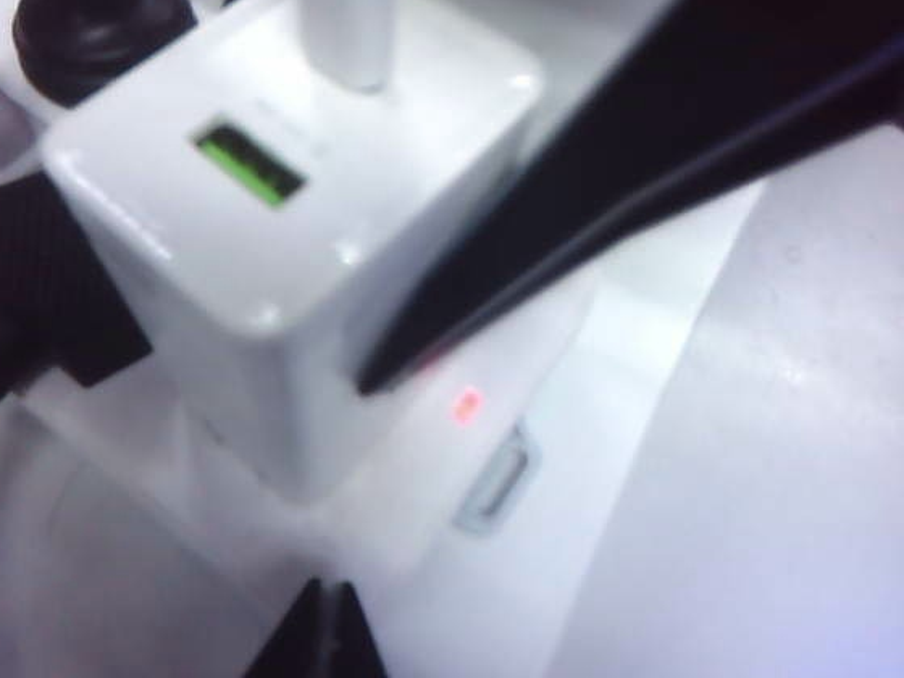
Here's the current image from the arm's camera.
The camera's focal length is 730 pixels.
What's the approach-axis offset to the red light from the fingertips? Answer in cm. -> 6.3
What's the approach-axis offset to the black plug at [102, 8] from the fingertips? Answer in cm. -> 10.9
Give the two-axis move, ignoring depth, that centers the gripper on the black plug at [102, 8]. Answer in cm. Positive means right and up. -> [-5.8, +5.5]
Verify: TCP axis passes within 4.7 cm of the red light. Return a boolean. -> True
